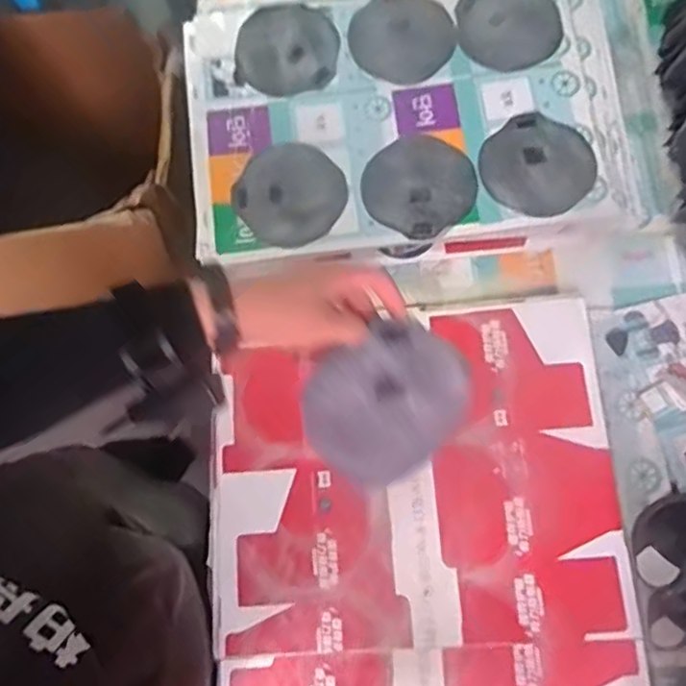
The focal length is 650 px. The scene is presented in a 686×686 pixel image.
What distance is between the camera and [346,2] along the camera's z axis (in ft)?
3.218

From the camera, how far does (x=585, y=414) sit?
0.787m

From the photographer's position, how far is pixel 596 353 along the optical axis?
0.828m

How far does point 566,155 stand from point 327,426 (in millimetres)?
558

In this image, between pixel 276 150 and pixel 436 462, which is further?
pixel 276 150

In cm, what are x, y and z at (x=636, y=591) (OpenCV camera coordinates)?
(32.9, 27.8, 73.3)

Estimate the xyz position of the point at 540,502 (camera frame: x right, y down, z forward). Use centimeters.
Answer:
(23.2, 18.7, 76.7)

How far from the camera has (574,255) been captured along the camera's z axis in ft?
2.820

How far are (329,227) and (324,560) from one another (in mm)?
422

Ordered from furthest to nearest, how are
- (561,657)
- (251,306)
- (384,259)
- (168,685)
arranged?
(384,259)
(561,657)
(168,685)
(251,306)

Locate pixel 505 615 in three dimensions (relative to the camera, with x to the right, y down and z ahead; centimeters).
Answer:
(18.5, 30.9, 74.2)

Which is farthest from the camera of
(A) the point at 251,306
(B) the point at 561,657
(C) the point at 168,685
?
(B) the point at 561,657

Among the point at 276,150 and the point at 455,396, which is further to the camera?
the point at 276,150

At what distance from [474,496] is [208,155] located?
0.570 metres

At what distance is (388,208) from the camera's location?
2.876 ft

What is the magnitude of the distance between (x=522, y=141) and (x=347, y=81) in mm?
262

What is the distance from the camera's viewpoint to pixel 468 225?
86.5 cm

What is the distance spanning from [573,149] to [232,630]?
75.4cm

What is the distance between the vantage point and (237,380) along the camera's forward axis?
0.807 metres

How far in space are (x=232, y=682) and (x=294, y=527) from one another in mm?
179

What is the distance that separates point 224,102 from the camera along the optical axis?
3.044 ft

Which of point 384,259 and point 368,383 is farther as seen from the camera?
point 384,259

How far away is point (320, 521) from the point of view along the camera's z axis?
2.551ft
